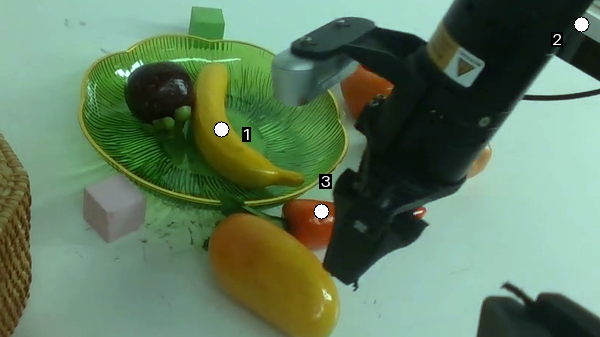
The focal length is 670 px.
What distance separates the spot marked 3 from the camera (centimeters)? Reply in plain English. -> Roughly 53.0 cm from the viewpoint.
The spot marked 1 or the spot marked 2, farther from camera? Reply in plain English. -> I think the spot marked 2.
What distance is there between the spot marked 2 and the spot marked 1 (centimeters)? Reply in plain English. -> I'd say 69.2 cm.
